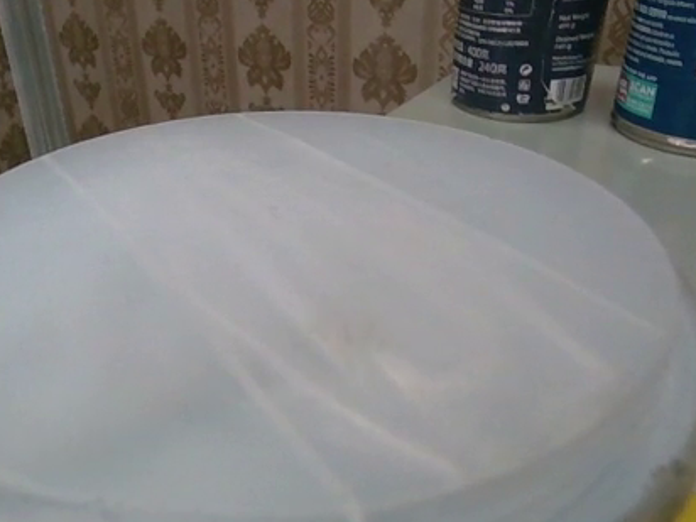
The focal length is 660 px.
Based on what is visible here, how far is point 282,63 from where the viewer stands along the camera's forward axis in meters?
0.704

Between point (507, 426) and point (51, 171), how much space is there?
5.9 cm

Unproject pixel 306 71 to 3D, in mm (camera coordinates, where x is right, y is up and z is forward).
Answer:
(-45, 201, 697)

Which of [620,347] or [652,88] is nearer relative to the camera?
[620,347]

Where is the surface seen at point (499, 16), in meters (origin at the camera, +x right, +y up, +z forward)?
(0.073, 0.119, 0.328)

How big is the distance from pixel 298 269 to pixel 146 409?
21 mm

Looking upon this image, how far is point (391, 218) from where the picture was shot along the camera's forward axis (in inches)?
2.78

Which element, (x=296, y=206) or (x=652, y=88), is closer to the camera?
(x=296, y=206)

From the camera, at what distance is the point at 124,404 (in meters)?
0.050

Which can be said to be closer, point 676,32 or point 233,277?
point 233,277

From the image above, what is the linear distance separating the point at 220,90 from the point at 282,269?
73.6 centimetres

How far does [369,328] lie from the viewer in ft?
0.189

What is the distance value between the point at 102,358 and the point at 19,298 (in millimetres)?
12

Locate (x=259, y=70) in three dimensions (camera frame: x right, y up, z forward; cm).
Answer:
(-9.9, 21.1, 72.2)

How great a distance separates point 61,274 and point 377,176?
3.7 cm

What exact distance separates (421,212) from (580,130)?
29.5 centimetres

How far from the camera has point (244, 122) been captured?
8.9cm

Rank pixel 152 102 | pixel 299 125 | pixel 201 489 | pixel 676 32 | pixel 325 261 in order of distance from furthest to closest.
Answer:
pixel 152 102, pixel 676 32, pixel 299 125, pixel 325 261, pixel 201 489

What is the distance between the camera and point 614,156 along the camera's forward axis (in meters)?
0.311

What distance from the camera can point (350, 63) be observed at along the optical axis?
0.671 m

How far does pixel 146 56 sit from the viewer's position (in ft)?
2.571

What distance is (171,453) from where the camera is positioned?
46 mm

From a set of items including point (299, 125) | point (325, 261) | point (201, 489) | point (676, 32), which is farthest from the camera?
point (676, 32)
